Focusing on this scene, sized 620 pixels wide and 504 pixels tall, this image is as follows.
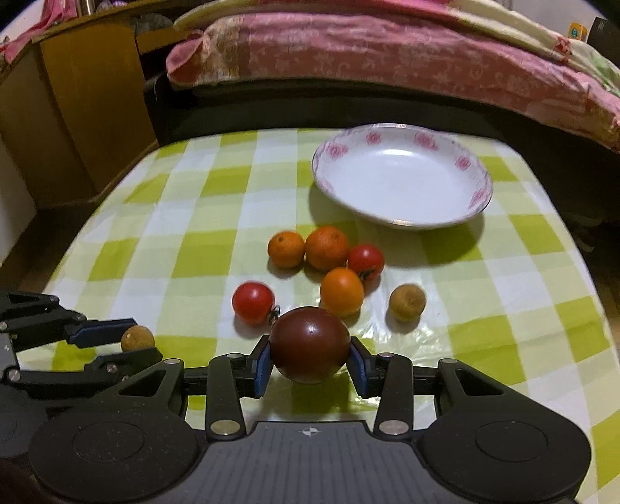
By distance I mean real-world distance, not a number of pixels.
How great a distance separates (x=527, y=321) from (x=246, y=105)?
0.414 m

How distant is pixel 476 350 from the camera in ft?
0.551

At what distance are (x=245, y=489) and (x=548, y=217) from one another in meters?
0.347

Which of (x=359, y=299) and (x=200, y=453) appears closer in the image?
(x=200, y=453)

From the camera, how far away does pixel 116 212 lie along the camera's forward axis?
29.0 centimetres

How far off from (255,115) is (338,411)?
37.8cm

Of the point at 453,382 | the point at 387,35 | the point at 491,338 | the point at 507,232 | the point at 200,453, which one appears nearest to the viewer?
the point at 200,453

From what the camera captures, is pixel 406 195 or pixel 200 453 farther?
pixel 406 195

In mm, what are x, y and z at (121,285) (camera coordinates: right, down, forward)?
(-175, 11, 222)

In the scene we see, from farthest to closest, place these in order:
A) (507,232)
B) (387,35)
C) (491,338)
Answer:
(387,35)
(507,232)
(491,338)

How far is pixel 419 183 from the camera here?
0.269 metres

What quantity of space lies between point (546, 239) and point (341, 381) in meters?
0.244

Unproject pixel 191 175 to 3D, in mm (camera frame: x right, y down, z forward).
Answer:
(-148, -122, 319)

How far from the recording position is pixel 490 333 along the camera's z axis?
173mm

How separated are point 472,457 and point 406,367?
0.145 feet

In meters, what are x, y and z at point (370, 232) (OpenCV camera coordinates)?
(0.051, -0.036, 0.244)

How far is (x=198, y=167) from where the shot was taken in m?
0.328

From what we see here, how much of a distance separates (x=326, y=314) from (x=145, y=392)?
0.080 m

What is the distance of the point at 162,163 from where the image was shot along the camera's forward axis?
0.345 meters

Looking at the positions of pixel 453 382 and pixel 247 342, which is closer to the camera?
pixel 453 382

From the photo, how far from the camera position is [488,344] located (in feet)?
0.554

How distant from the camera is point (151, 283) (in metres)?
0.223

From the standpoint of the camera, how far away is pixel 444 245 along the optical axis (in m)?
0.227
